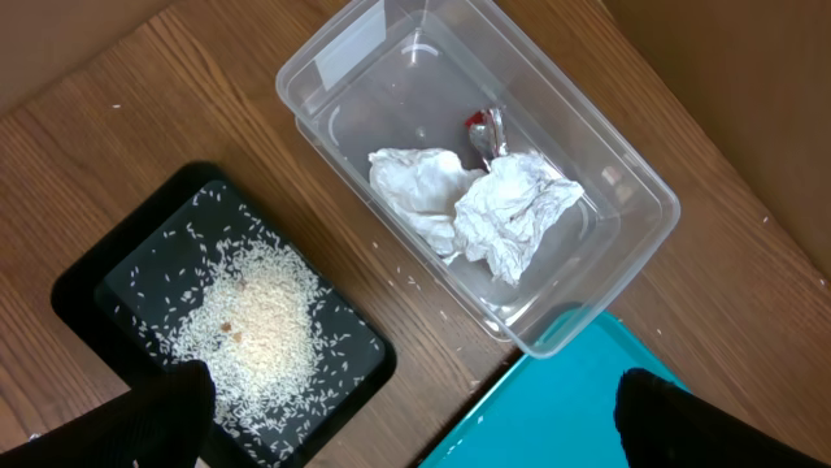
is the teal tray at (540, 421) more right than the gripper fingers
[A] No
[B] Yes
Answer:
B
Along the gripper's pointing direction, would the teal tray lie beyond a 0.51 meters advance?
[A] No
[B] Yes
Answer:
A
Along the hand's up/down axis, how far is the teal tray from the gripper's pointing line?
[A] up 0.289 meters
[B] down 0.289 meters
Answer:
B
